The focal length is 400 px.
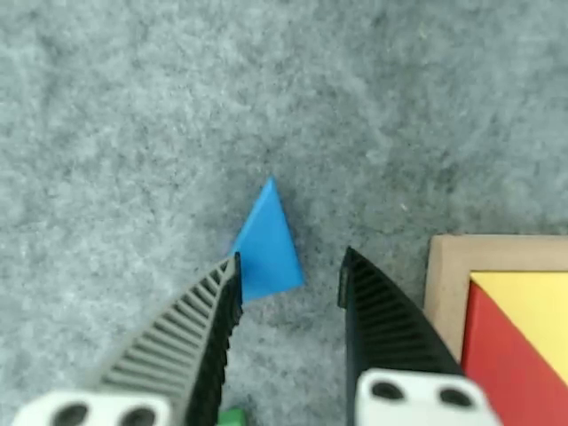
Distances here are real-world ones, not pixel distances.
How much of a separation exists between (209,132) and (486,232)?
9.6cm

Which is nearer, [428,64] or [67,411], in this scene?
[67,411]

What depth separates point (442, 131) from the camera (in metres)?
0.128

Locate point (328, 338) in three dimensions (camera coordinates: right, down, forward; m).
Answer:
(0.016, 0.042, 0.137)

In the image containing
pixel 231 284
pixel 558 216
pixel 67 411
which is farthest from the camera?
pixel 558 216

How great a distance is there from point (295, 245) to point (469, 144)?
64 millimetres

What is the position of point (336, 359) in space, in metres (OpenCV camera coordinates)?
(0.019, 0.050, 0.139)

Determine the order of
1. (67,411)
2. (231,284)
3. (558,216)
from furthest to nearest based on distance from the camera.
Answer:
(558,216)
(231,284)
(67,411)

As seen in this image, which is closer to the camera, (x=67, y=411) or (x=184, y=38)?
(x=67, y=411)

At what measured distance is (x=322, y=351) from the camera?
0.452ft

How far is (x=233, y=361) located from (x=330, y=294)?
40 mm

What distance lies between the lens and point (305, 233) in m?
0.131

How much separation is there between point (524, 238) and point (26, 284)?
0.160 meters

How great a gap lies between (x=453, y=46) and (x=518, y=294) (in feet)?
0.263

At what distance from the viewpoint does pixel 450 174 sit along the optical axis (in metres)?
0.130

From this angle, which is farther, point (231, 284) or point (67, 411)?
point (231, 284)

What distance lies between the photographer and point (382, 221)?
0.431 ft

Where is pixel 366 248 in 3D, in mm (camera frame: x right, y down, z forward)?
(28, 11, 133)

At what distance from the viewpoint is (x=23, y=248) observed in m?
0.126

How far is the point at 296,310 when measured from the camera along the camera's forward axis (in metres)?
0.135

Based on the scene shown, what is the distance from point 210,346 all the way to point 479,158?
0.331 feet

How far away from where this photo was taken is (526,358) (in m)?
0.131

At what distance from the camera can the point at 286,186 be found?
5.03 inches
